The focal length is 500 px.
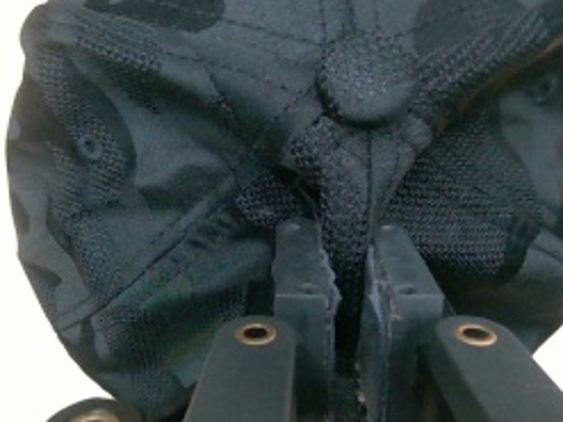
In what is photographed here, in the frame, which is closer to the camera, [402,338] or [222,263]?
[402,338]

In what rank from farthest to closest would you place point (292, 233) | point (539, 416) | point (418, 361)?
point (292, 233) > point (418, 361) > point (539, 416)

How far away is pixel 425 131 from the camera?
0.107 meters

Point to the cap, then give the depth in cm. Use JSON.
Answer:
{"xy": [315, 122], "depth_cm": 10.4}

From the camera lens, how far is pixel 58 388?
21.1cm

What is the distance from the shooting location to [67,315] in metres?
0.125

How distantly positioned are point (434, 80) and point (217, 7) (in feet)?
0.174

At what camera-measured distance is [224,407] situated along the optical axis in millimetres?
58

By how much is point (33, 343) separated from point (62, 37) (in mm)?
151

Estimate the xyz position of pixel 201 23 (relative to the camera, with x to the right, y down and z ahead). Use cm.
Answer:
(-1.8, -4.3, 11.6)

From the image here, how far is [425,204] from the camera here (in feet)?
0.384

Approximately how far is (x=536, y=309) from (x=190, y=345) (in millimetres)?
87

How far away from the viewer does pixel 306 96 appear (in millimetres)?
107

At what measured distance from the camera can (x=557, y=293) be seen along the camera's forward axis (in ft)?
0.399

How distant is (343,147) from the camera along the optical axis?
0.335 ft

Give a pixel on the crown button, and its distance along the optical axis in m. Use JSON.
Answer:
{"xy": [365, 62], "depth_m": 0.105}

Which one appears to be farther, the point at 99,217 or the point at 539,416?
the point at 99,217

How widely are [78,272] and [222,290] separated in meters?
0.038

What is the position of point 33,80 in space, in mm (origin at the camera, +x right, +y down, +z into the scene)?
(-57, -30, 116)
